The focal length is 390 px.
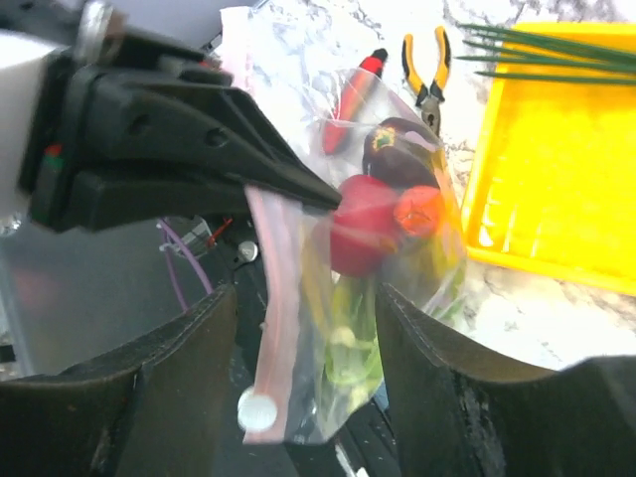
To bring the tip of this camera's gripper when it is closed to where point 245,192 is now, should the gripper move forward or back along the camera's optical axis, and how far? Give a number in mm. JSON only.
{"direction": "forward", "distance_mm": 27}

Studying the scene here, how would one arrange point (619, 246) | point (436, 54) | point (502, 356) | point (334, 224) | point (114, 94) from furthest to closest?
point (436, 54) > point (619, 246) > point (334, 224) > point (114, 94) > point (502, 356)

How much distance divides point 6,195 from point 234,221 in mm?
412

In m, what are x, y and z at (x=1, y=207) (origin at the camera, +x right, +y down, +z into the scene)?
(-0.106, -0.011, 0.128)

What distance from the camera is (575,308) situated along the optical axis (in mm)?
388

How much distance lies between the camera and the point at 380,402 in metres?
0.44

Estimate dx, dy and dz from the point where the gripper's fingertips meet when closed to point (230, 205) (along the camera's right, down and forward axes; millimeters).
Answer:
(-35, -36, 27)

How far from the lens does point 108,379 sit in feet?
0.21

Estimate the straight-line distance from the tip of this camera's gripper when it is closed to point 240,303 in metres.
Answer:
0.39

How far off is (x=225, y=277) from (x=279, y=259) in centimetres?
38.3

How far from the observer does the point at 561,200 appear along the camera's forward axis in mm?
406

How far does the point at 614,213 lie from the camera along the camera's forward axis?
387mm

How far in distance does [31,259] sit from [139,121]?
2.333 ft

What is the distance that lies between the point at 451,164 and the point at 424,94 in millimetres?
92

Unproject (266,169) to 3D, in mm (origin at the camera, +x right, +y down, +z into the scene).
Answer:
(-24, -31, 172)

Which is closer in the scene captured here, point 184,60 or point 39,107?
point 39,107

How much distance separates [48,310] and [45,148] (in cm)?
64.1

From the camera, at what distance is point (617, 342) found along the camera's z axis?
0.37 meters

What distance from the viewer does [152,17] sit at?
1.928ft

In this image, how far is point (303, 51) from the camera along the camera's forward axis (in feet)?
1.81

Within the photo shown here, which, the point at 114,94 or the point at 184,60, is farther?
the point at 184,60

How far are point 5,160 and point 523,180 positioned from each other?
44.1 cm

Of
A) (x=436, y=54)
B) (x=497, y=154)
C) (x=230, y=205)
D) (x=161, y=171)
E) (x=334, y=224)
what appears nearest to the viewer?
(x=161, y=171)

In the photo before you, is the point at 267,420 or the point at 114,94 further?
the point at 267,420

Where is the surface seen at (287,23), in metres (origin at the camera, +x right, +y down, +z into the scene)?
(-0.049, -0.320, 0.571)

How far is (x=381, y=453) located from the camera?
1.418 feet

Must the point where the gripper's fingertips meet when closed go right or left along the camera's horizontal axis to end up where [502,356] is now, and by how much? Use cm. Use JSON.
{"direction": "right", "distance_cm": 4.4}
